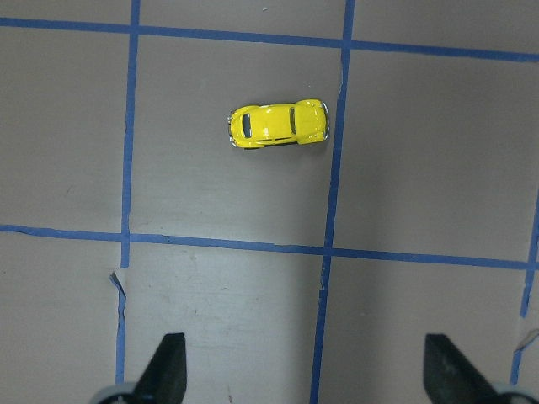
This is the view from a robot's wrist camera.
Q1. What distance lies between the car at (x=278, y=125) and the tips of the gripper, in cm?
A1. 29.8cm in a straight line.

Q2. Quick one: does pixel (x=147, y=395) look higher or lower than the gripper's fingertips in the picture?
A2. In the picture, pixel (x=147, y=395) appears lower than the gripper's fingertips.

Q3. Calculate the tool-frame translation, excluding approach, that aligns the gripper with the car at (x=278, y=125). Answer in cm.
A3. Move the gripper 0.6cm to the left and 11.3cm up.

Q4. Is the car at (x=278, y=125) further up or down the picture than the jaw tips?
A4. In the picture, the car at (x=278, y=125) appears further up.

